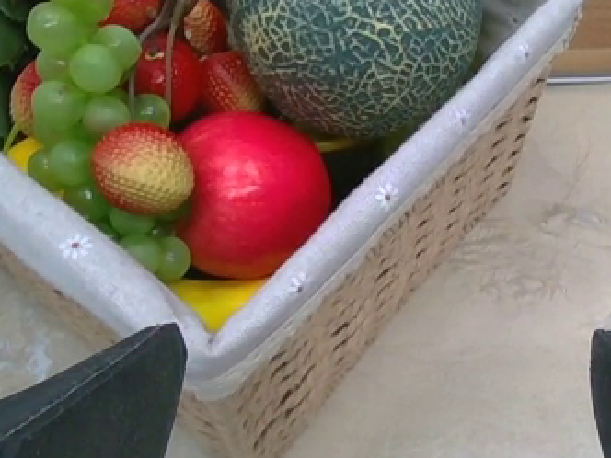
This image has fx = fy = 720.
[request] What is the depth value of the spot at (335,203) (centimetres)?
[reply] 37.8 centimetres from the camera.
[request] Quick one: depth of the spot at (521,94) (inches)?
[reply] Depth: 14.0 inches.
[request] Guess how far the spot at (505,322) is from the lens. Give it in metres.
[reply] The depth is 0.421 metres.
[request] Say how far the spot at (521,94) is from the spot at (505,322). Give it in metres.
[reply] The distance is about 0.142 metres.
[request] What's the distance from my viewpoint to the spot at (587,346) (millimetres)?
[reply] Around 410 millimetres.
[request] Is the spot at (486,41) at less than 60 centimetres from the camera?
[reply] yes
